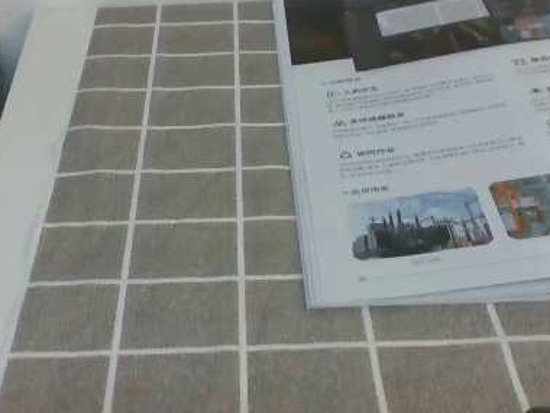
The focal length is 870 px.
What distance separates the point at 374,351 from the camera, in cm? approx. 32.6 cm
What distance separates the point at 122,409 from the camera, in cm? approx. 30.5 cm
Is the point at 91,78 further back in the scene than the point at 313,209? yes
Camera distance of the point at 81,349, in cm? approx. 32.9 cm
